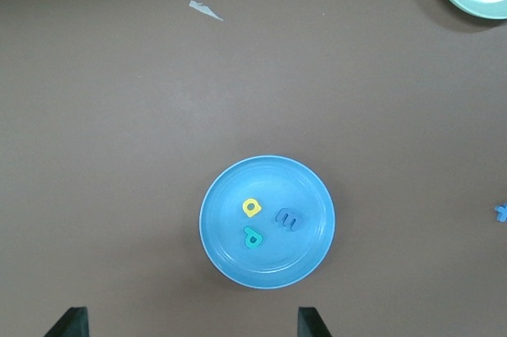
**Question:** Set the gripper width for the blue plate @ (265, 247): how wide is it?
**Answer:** Approximately 19.5 centimeters.

